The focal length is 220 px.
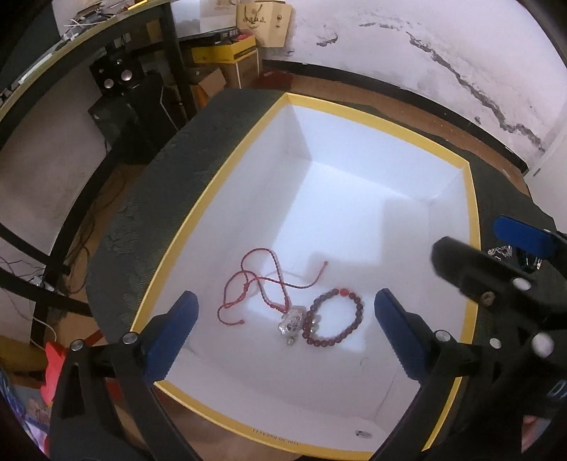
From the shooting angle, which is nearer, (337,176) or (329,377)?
(329,377)

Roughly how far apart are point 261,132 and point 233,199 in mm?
76

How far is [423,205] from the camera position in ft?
0.916

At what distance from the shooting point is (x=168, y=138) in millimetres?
855

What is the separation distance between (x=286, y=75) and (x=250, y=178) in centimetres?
131.8

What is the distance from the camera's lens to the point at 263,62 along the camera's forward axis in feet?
4.193

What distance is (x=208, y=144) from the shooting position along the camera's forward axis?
0.337 metres

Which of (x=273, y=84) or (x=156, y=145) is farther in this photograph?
(x=273, y=84)

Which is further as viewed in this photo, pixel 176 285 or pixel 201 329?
pixel 201 329

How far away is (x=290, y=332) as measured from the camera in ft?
0.687

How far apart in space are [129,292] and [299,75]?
5.437ft

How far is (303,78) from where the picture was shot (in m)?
1.282

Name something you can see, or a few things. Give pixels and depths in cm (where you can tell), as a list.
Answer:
- red cord necklace (256, 278)
- silver pendant (291, 323): 21.3 cm
- dark red bead bracelet (335, 317)

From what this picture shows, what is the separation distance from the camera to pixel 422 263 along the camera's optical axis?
0.242 m

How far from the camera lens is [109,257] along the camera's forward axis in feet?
0.811

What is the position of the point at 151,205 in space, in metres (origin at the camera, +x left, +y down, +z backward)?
(0.201, -0.037, -0.285)

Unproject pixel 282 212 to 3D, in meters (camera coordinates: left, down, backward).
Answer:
(0.001, -0.021, -0.275)

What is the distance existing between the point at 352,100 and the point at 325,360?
4.665 ft
